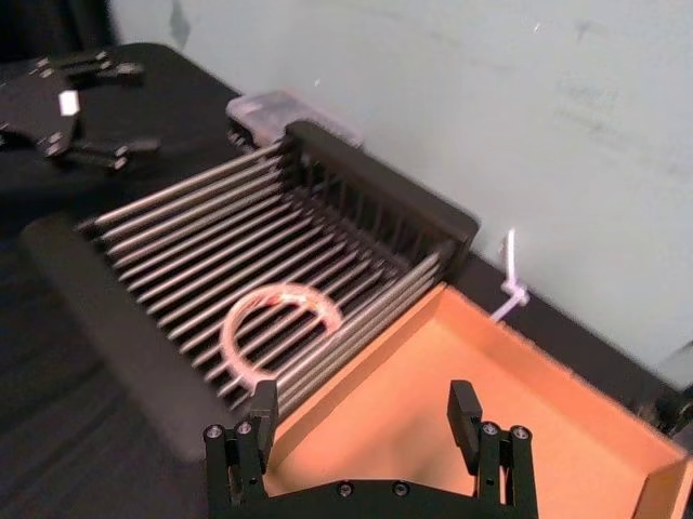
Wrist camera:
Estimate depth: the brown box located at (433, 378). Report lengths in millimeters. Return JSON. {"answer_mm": 334}
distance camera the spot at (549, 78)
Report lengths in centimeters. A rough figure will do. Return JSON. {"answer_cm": 32}
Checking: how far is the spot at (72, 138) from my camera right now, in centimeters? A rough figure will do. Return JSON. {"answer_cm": 30}
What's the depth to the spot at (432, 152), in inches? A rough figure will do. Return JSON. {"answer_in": 17}
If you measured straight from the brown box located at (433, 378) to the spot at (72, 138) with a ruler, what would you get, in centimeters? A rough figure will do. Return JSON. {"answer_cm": 32}
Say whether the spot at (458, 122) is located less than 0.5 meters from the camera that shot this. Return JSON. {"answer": true}
